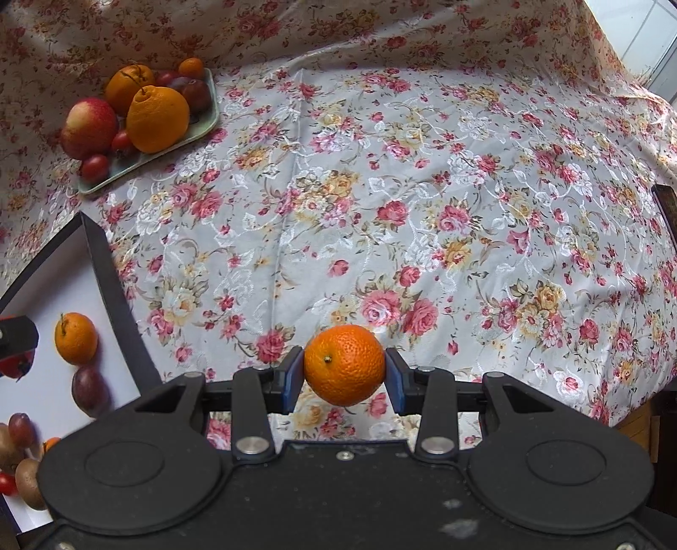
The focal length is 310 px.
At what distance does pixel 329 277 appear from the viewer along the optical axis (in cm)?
22.4

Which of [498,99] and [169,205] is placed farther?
[498,99]

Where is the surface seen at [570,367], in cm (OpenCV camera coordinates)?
(17.9, 7.3, 20.0)

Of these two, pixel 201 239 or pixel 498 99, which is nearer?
pixel 201 239

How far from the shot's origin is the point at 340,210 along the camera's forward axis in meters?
0.24

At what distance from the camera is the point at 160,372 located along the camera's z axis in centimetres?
19.6

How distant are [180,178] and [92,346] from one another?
0.17 meters

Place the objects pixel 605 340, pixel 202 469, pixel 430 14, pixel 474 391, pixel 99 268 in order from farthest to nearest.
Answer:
1. pixel 430 14
2. pixel 605 340
3. pixel 99 268
4. pixel 474 391
5. pixel 202 469

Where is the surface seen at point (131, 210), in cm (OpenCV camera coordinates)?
(-20.3, -6.3, 24.3)

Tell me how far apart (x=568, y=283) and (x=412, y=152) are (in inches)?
7.18

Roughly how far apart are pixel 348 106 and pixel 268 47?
0.14 meters

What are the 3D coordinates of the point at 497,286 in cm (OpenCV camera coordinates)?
(11.5, 0.7, 22.5)

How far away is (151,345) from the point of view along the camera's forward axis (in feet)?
0.66

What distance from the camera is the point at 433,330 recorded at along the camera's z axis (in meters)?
0.21

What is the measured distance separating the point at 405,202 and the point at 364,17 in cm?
25.0

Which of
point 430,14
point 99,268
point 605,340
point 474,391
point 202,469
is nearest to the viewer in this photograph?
point 202,469

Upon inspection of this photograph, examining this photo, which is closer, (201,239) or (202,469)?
(202,469)

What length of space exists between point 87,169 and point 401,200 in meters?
0.32

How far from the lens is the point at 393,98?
0.968 ft

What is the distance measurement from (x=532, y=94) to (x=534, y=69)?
64 millimetres

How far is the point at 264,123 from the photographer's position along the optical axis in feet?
0.90

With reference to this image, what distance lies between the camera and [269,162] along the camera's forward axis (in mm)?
260

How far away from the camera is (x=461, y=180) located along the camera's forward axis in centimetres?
25.7
